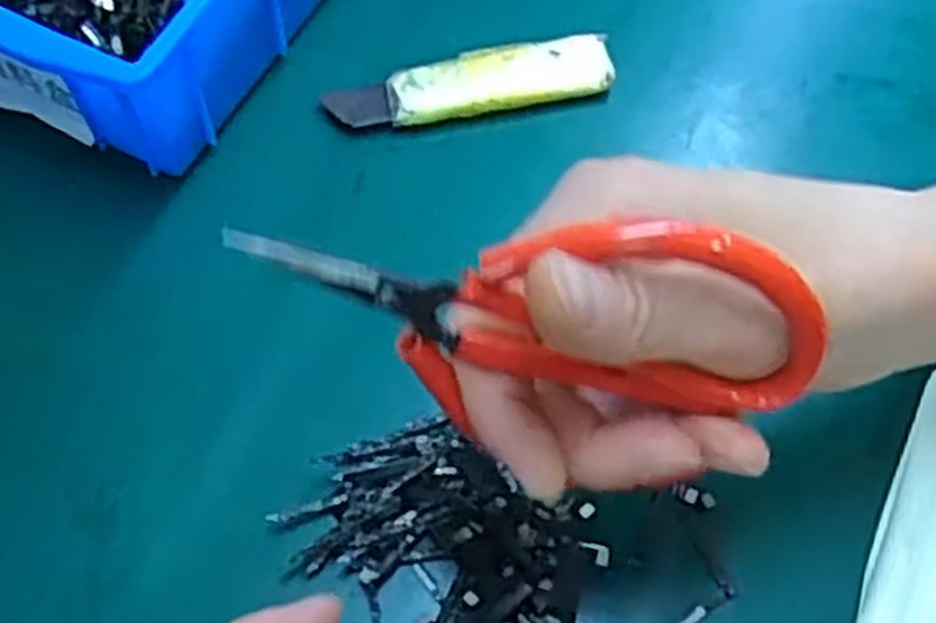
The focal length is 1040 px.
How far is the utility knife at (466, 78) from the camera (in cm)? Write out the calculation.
Edge pixels: (323, 112), (611, 59)
Actual span across the view ≈ 10.8 cm
Apparent span = √((611 − 323)² + (112 − 59)²) = 293 px
Depth = focal length × actual span ÷ apparent span = 1040 × 10.8 ÷ 293 = 38.3 cm
